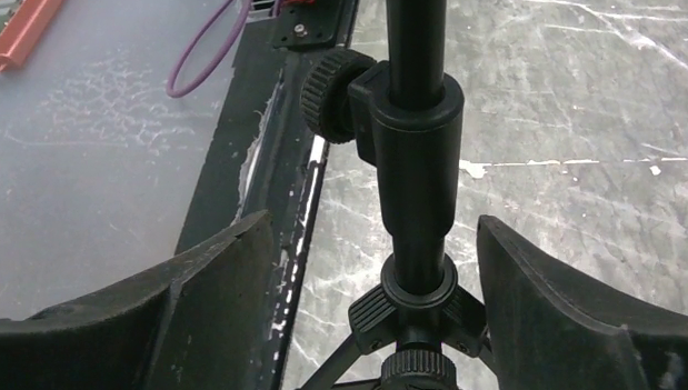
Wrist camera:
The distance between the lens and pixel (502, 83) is 395 mm.
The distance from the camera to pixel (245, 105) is 481 mm.
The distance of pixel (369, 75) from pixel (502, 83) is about 331 mm.
